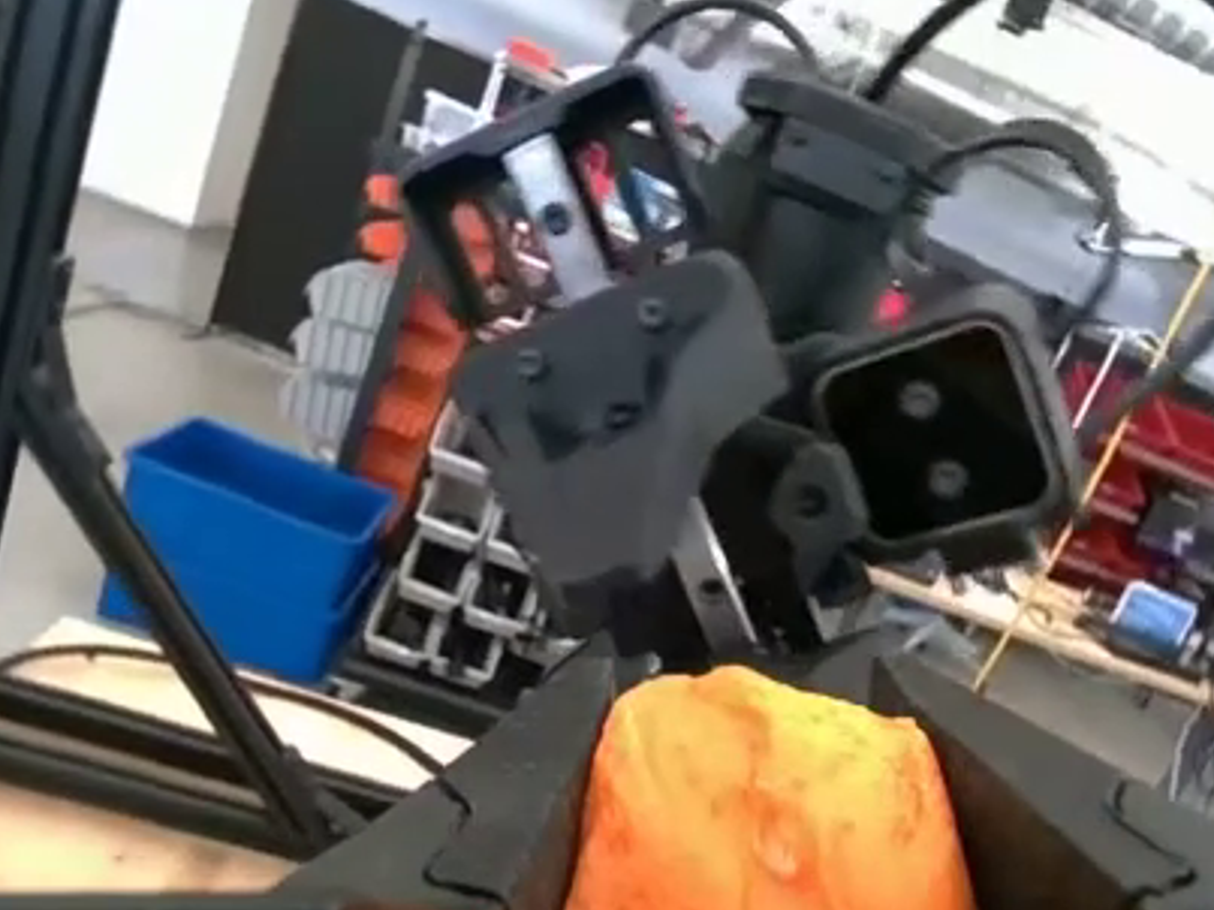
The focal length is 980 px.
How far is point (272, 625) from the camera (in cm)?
208.7
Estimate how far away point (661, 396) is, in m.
0.169
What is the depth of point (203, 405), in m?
3.587
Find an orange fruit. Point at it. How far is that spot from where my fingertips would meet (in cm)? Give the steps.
Where the fingertips would meet: at (738, 695), depth ~ 10.9 cm
Orange fruit: at (766, 842), depth ~ 7.5 cm
Forward = object depth - fingertip depth = 7.5 - 10.9 = -3.4 cm
Right of the fingertips ~ -0.1 cm
Down from the fingertips ~ 0.5 cm
Distance = sqrt(forward**2 + right**2 + down**2) = sqrt((-3.4)**2 + (-0.1)**2 + 0.5**2) = 3.4 cm
